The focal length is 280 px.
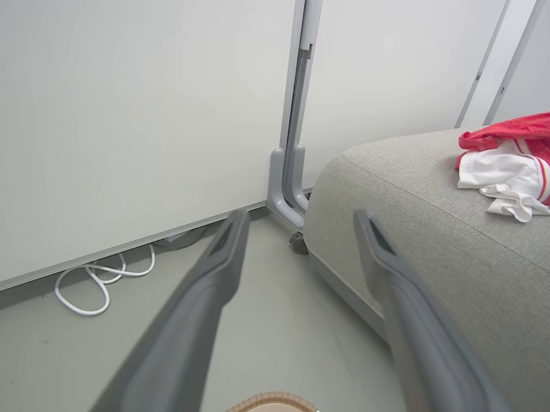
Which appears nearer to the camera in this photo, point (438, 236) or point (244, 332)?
point (438, 236)

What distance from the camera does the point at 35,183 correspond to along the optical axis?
0.49 meters

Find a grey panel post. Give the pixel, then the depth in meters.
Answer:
(286, 170), 0.824 meters

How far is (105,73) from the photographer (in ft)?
1.52

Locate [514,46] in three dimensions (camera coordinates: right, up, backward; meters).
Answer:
(1.006, 0.678, -1.008)

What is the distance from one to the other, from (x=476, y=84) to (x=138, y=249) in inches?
60.22

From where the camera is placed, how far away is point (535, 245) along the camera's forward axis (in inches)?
11.49

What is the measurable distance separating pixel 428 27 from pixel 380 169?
0.71m

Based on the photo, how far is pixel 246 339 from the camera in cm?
55.2

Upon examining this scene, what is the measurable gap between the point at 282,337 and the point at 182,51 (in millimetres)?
570

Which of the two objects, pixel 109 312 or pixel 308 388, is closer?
pixel 308 388

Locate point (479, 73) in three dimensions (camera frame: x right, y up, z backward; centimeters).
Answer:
(94.7, 61.9, -115.4)

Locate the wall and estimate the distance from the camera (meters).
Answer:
[248, 153], 0.709 meters

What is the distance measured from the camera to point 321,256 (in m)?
0.58

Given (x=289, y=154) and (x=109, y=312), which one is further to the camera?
(x=289, y=154)

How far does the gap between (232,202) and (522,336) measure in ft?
2.10

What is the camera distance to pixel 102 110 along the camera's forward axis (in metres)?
0.49

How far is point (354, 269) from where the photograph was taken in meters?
0.50

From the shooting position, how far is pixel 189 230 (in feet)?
2.38
